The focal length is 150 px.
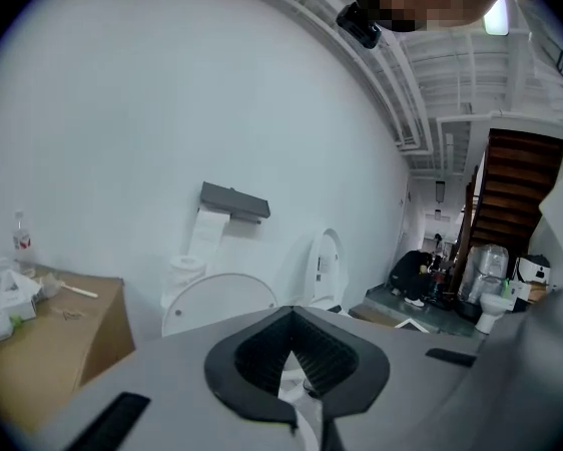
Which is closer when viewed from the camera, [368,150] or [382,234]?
[368,150]

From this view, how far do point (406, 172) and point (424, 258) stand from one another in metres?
1.572

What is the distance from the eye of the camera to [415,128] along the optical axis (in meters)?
1.391

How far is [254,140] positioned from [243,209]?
1.117 ft

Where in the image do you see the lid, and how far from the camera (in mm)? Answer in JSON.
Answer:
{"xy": [220, 300], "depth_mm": 362}

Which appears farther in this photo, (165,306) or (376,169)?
(376,169)

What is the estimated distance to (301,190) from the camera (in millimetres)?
842

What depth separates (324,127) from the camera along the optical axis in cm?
88.8

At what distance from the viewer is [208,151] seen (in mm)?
546

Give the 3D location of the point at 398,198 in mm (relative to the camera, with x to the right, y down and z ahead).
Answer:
(1823, -431, 1991)

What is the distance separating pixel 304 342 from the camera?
8.6 centimetres

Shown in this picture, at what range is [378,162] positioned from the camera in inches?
56.32

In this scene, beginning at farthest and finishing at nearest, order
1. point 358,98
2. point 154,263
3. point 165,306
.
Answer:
point 358,98, point 154,263, point 165,306

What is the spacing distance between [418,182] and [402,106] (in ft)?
8.358

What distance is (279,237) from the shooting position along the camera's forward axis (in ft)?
2.635

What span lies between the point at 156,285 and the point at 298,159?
89.4 centimetres

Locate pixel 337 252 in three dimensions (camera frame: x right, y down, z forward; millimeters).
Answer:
(388, 186, 1007)

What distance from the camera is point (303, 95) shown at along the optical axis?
2.494 feet
